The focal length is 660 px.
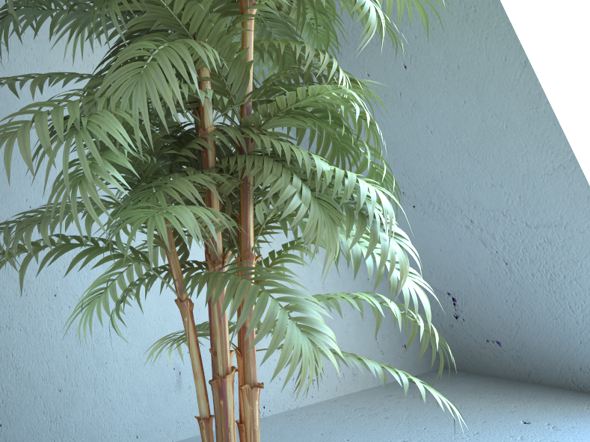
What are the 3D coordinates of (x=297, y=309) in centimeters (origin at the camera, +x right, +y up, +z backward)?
(0, -14, -108)

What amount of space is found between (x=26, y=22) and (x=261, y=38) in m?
0.51

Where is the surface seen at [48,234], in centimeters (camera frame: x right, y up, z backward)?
(-80, -4, -212)

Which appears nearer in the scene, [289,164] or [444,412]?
[289,164]

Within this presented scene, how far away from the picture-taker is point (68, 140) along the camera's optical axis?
0.90m

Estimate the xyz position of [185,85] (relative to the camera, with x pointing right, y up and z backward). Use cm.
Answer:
(-19, 23, -112)

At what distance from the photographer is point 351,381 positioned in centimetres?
290

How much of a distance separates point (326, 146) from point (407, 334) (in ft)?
6.40

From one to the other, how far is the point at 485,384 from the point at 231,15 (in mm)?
2164

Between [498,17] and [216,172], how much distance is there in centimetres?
105

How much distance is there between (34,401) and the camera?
6.81 ft

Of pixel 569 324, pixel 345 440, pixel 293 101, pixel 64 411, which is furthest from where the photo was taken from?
pixel 569 324

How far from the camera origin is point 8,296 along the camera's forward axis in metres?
2.04

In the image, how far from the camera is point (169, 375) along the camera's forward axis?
7.77 feet

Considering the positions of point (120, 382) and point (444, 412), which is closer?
point (120, 382)

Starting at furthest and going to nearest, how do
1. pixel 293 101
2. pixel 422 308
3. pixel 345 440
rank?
pixel 422 308
pixel 345 440
pixel 293 101

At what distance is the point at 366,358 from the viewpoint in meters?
1.24

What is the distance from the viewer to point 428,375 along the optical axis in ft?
10.3

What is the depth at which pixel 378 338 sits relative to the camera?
3.01 metres

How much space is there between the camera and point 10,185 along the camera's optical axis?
80.8 inches

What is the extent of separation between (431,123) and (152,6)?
4.33 feet

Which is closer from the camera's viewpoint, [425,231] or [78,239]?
[78,239]

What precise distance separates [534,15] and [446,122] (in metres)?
0.44
